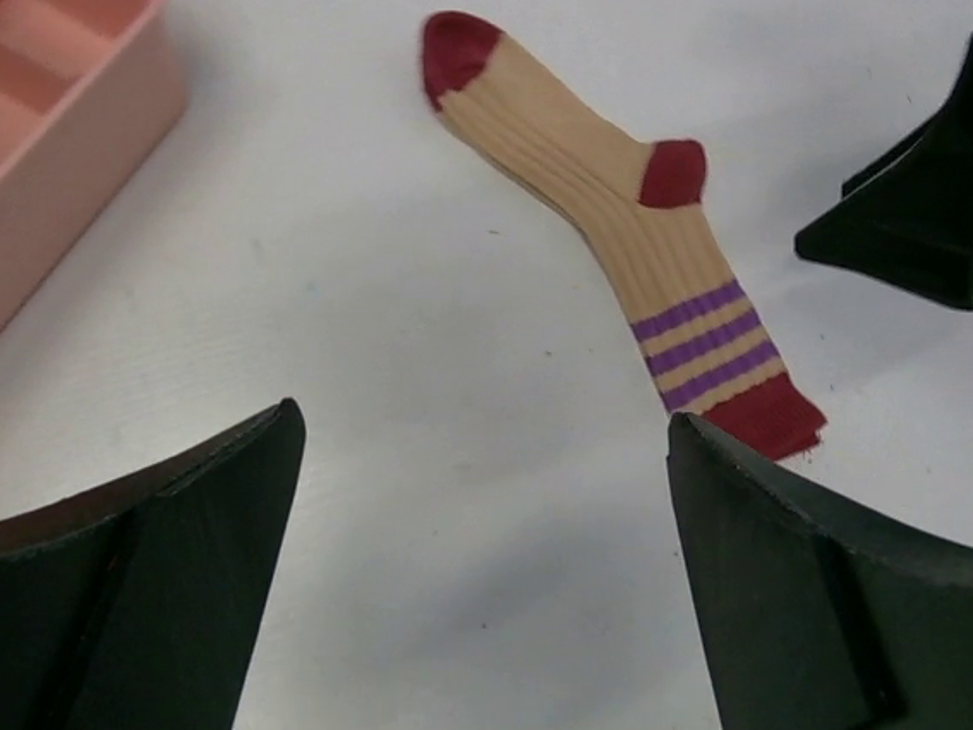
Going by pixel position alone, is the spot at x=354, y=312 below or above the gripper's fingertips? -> The spot at x=354, y=312 appears above the gripper's fingertips in the photo.
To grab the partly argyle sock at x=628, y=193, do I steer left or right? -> Right, that's it.
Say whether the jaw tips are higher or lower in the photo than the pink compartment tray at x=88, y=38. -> The jaw tips are lower in the photo.
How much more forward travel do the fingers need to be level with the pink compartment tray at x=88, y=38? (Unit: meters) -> It's 0.263 m.
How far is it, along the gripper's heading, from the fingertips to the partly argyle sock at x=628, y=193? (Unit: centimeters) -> 23.9 cm along the approach axis.
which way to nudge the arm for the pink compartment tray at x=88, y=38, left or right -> I'd say left.
